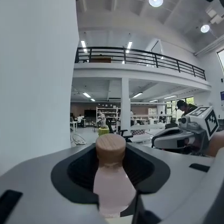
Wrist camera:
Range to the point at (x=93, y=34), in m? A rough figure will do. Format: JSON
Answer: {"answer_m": 3.66}
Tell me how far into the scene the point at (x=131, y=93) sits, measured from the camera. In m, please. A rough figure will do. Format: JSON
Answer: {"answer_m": 4.64}
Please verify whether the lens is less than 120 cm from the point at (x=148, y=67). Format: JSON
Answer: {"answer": false}
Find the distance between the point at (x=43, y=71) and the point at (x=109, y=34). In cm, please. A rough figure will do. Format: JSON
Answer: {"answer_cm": 568}
